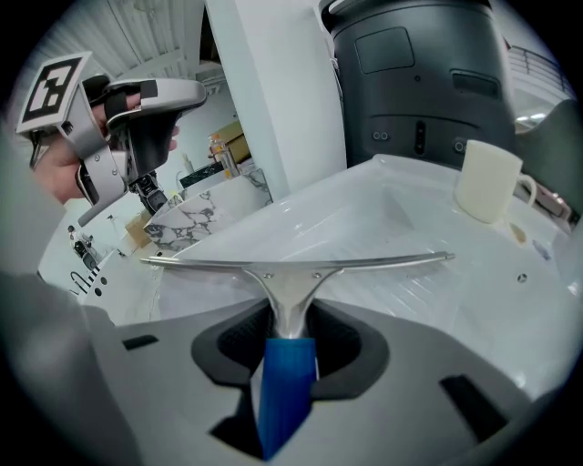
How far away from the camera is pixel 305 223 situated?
22.0 centimetres

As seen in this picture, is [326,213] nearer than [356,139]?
Yes

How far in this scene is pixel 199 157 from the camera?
2.67 meters

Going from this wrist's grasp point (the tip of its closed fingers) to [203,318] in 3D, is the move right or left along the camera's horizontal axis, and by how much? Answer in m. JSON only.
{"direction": "left", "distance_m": 0.044}

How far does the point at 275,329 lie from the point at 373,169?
320 millimetres

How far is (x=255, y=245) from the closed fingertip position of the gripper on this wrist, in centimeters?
10.6

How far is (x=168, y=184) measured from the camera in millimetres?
2523

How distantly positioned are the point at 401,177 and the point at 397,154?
0.539 feet

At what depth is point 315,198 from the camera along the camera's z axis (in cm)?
21.3

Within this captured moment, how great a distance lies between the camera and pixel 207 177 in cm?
111.0

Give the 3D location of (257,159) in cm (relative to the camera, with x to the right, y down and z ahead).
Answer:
(-11.4, -24.3, 42.6)

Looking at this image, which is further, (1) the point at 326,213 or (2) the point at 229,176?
(2) the point at 229,176

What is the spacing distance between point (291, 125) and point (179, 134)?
374.6cm

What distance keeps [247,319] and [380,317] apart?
0.08 m

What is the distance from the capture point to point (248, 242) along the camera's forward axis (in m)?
0.19

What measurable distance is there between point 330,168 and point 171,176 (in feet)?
12.41

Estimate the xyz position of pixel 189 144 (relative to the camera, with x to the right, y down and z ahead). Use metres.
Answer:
(-2.335, -2.024, 2.429)

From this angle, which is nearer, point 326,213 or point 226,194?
point 326,213

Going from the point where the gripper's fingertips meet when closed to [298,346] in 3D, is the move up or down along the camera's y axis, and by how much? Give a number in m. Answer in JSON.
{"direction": "down", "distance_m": 0.021}

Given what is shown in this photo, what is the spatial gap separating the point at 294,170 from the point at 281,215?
18.9cm

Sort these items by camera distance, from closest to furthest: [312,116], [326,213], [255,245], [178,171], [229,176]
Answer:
[255,245]
[326,213]
[312,116]
[229,176]
[178,171]

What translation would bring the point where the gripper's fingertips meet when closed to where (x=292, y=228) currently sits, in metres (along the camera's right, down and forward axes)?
(0.010, -0.057, 0.107)

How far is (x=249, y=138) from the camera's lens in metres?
0.39

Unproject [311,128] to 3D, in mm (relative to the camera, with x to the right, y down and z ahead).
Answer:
(50, -261, 298)

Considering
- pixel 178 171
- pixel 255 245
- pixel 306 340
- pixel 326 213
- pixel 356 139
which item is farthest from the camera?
pixel 178 171

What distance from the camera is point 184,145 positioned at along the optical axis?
237.1 cm

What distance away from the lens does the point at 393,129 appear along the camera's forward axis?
0.27 metres
